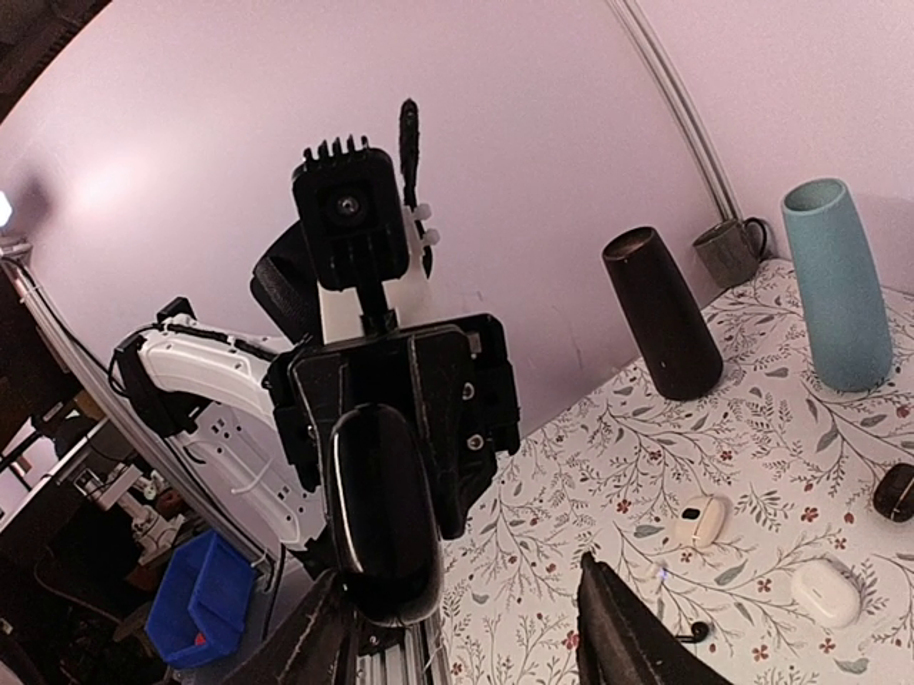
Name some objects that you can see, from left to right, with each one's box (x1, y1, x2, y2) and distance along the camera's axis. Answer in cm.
- blue plastic bin: [146, 531, 256, 669], 59.0 cm
- black round object: [324, 404, 443, 626], 9.5 cm
- black cylindrical vase: [603, 227, 723, 401], 53.9 cm
- white computer mouse: [674, 495, 727, 548], 39.2 cm
- black round object: [677, 621, 711, 644], 31.8 cm
- gray mug: [693, 218, 767, 288], 68.0 cm
- light blue vase: [781, 178, 893, 391], 34.8 cm
- white computer mouse: [791, 559, 861, 628], 25.8 cm

